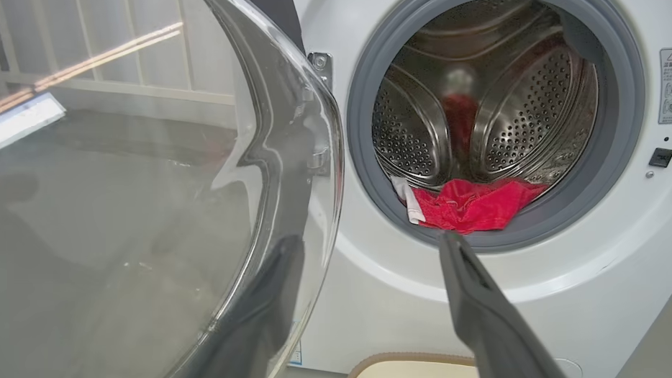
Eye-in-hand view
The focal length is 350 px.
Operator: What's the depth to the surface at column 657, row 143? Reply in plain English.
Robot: That's 33.0 centimeters.
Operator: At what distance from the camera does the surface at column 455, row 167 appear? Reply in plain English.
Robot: It's 69.3 centimeters away.
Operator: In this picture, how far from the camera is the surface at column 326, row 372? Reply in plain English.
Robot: Close to 59.6 centimeters.
